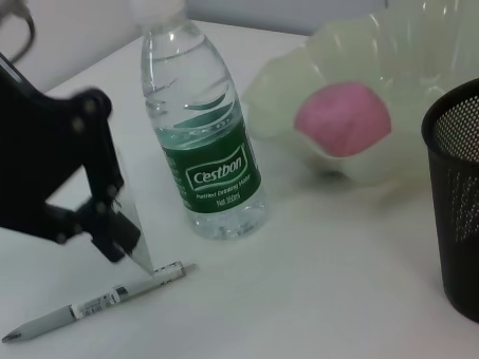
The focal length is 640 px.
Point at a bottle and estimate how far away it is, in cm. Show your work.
Location: (204, 138)
Edges: (154, 129), (239, 101)
Apparent span = √((239 − 154)² + (129 − 101)²) = 89 px
Real span ≈ 5.9 cm
Distance from the camera = focal length × real span / apparent span = 640 × 5.9 / 89 = 42.4 cm
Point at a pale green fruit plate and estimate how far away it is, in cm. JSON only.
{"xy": [410, 63], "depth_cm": 53.7}
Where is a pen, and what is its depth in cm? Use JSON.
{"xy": [98, 304], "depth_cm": 45.3}
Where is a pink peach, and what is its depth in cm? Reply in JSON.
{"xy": [344, 117], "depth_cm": 44.2}
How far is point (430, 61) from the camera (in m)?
0.527
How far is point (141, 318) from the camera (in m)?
0.434
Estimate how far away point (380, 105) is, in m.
0.454
